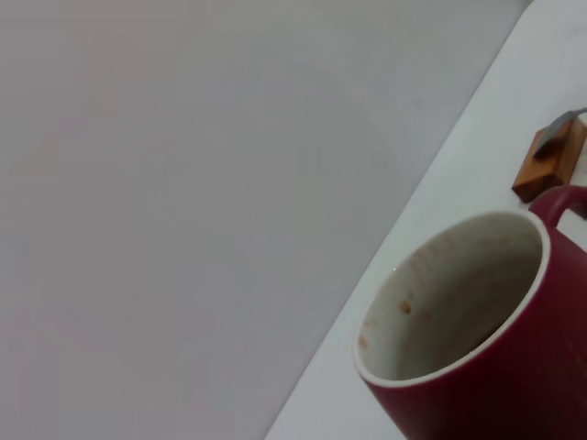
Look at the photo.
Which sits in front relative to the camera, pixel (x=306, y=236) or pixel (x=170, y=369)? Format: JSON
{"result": "pixel (x=170, y=369)"}
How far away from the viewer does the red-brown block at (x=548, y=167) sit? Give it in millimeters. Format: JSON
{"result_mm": 343}
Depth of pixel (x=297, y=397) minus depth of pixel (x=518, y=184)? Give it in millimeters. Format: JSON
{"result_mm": 61}
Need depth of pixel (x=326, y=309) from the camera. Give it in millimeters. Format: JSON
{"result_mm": 448}
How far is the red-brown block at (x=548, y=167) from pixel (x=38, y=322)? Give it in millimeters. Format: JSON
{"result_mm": 324}
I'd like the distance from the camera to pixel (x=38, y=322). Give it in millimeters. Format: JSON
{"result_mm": 344}
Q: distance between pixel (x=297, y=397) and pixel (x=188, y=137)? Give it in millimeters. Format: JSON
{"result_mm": 207}
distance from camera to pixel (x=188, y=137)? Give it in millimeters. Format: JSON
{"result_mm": 392}
